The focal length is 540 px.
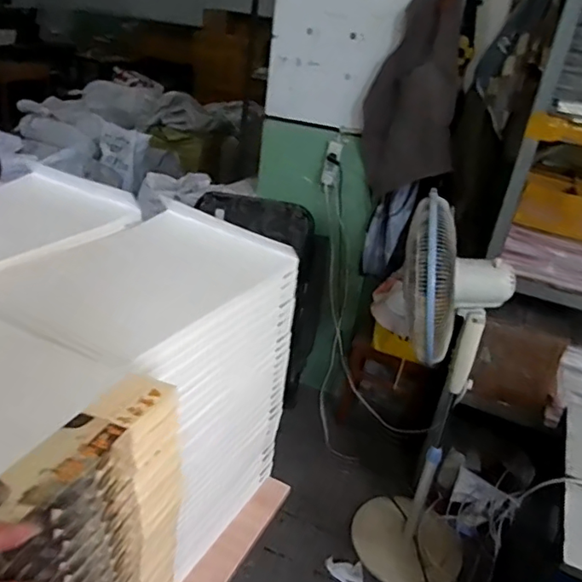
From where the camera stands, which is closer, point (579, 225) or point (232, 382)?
point (232, 382)

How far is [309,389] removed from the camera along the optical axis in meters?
2.42

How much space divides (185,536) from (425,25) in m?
1.63

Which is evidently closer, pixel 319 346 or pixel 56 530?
pixel 56 530

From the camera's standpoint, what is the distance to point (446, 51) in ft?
5.77

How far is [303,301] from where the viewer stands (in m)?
2.28

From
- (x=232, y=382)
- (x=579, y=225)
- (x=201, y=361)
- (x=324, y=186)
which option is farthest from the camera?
(x=324, y=186)

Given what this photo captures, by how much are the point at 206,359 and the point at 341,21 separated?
1.58 m

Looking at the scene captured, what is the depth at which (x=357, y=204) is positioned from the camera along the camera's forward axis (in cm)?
205.4

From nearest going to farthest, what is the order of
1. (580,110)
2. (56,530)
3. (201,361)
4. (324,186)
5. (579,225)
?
1. (56,530)
2. (201,361)
3. (580,110)
4. (579,225)
5. (324,186)

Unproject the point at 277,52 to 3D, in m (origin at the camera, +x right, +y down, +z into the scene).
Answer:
(-0.052, -0.857, 1.987)

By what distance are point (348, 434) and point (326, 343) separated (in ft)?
1.29

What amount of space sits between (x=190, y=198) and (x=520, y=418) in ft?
5.12

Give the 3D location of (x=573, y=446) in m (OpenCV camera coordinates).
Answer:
(0.687, 0.382, 1.332)

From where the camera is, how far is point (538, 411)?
68.60 inches

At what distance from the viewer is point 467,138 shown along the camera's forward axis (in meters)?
1.82

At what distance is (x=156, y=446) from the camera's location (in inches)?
18.05

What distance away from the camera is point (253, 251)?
2.746ft

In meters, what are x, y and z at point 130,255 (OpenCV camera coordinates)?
(-0.249, -0.055, 0.834)

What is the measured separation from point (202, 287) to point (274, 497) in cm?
42.7

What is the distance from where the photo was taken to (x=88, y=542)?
0.40 m

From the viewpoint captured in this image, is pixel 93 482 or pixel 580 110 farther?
pixel 580 110

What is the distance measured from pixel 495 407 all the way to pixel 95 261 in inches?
56.81
